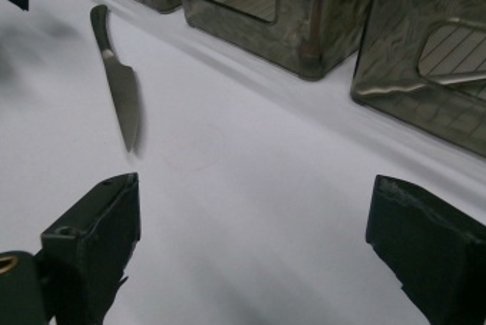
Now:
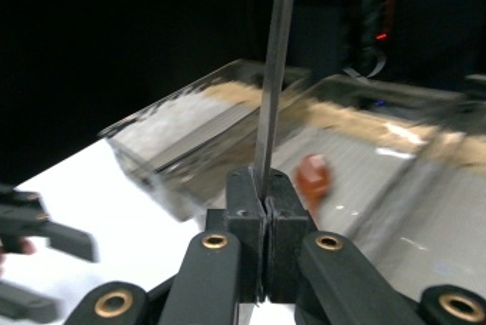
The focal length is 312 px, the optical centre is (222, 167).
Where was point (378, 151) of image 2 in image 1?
out of view
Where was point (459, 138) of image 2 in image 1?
out of view
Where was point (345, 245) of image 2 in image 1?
on the gripper
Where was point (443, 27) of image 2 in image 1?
out of view
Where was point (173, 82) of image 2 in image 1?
out of view
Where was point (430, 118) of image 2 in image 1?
out of view
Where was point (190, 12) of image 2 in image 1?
out of view
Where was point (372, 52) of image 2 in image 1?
out of view
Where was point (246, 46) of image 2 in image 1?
out of view
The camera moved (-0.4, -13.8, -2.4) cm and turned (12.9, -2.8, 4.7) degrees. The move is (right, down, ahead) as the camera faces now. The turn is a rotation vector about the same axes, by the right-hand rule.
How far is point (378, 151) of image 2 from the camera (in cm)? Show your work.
Same point in image 1: out of view, so can't triangulate
Estimated depth: about 38.3 cm
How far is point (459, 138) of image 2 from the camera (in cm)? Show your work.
Same point in image 1: out of view, so can't triangulate
Estimated depth: about 32.5 cm
